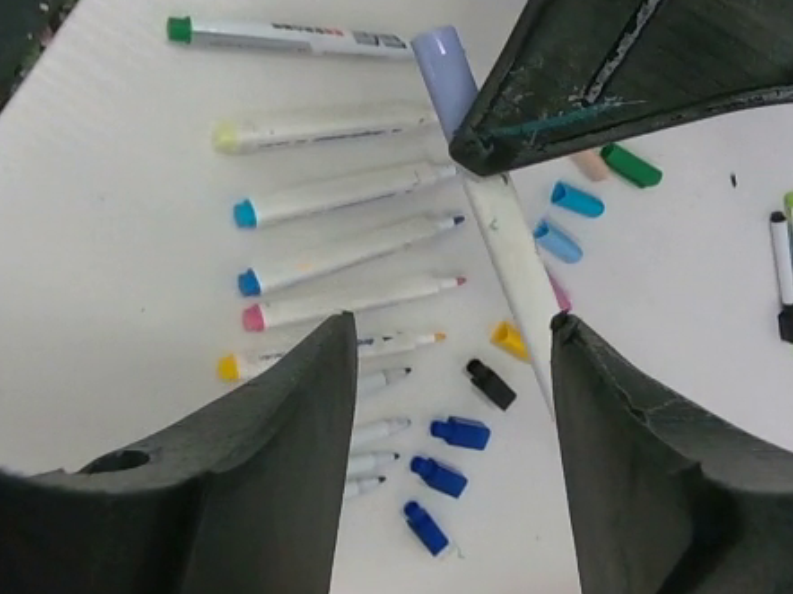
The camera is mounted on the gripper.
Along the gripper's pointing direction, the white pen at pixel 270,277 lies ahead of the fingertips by 10 centimetres.
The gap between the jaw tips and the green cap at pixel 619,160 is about 26 centimetres.
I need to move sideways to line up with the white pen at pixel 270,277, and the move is 8 centimetres to the left.
